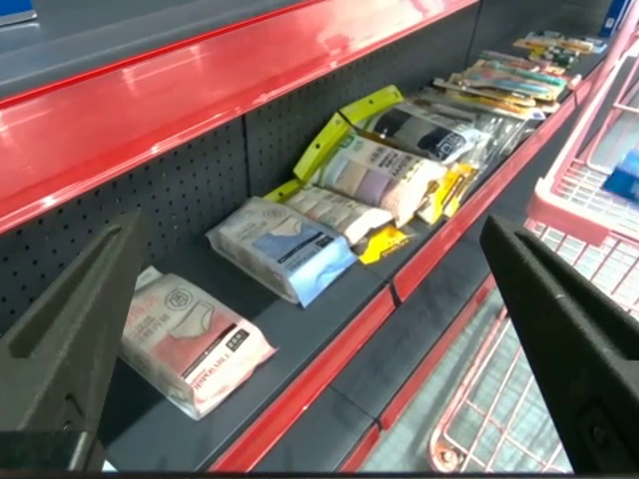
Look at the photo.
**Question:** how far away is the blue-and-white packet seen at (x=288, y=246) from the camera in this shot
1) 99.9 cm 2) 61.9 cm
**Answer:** 2

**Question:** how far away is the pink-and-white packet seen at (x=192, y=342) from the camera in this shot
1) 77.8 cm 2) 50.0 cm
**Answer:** 2

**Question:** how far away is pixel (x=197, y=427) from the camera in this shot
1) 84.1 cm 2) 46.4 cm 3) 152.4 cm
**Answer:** 2

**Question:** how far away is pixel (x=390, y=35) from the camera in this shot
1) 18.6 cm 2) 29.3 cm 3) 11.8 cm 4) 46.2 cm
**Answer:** 2

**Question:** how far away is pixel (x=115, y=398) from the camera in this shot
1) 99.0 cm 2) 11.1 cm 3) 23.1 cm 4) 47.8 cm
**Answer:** 4

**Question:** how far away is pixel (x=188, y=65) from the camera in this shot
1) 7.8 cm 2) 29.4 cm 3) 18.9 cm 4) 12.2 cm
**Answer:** 3

